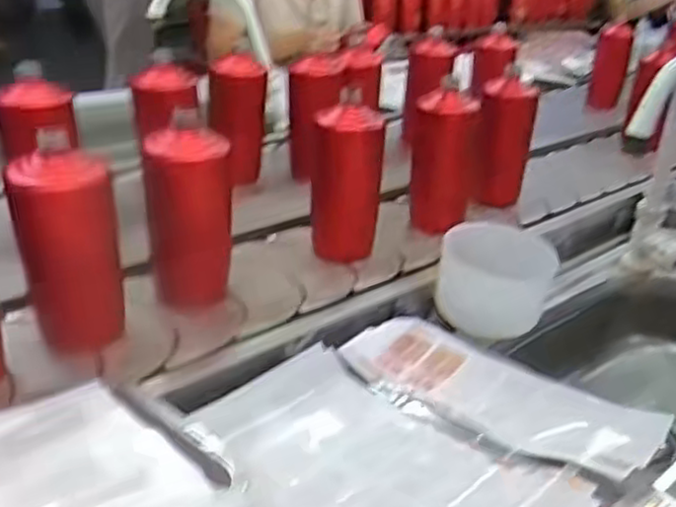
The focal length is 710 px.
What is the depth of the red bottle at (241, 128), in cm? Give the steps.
Endpoints: (238, 54), (236, 186)
Physical span ≈ 19.0 cm
Apparent span = √((238 − 236)² + (186 − 54)²) = 132 px
Distance = focal length × physical span ÷ apparent span = 710 × 19.0 ÷ 132 = 102.2 cm
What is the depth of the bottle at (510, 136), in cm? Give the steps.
Endpoints: (513, 63), (493, 208)
Physical span ≈ 21.3 cm
Apparent span = √((513 − 493)² + (208 − 63)²) = 146 px
Distance = focal length × physical span ÷ apparent span = 710 × 21.3 ÷ 146 = 103.6 cm
